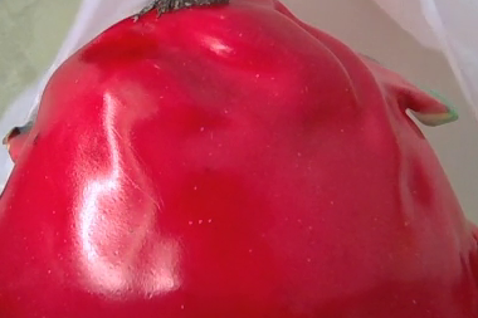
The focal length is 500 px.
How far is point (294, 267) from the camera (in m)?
0.058
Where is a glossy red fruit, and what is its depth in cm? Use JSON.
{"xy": [229, 229], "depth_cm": 5.9}
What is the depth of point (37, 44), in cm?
55.2
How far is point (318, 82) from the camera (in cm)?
6.5
